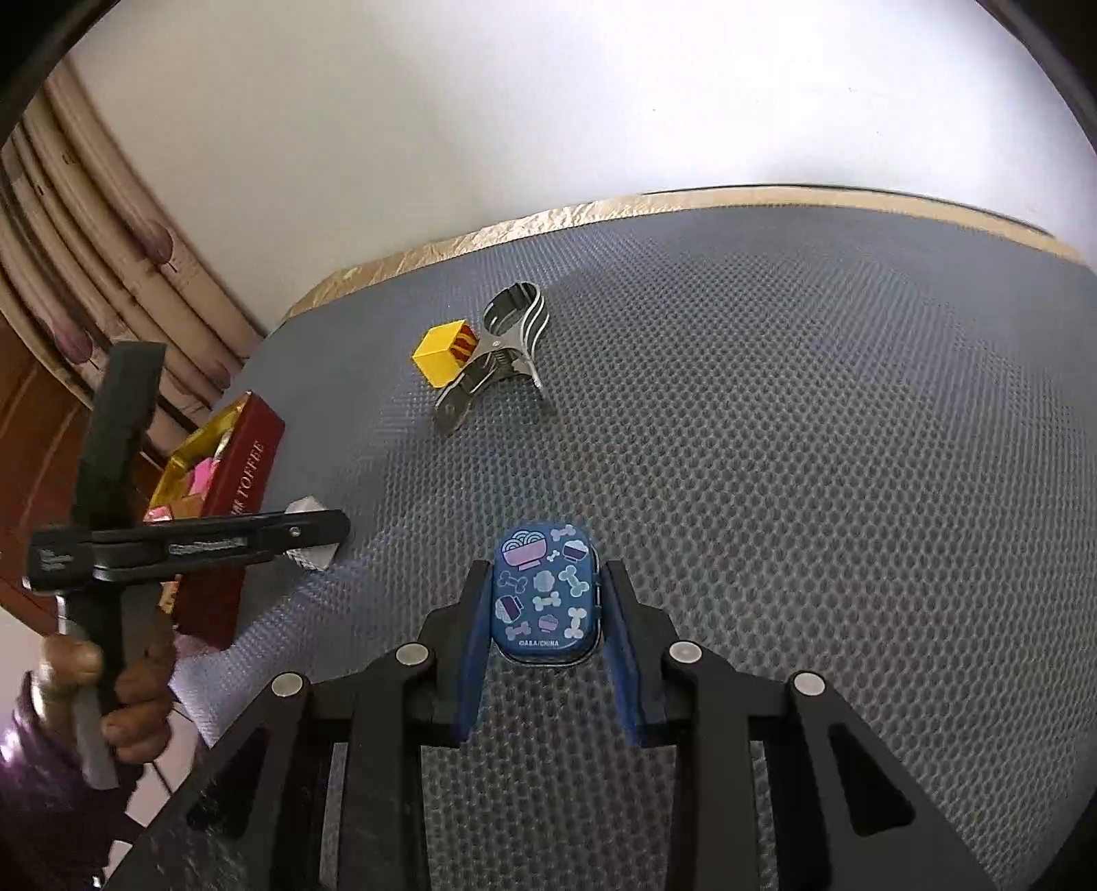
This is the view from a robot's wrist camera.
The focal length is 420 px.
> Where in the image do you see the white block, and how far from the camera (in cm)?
<312, 557>, 22.4 centimeters
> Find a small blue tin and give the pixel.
<547, 597>
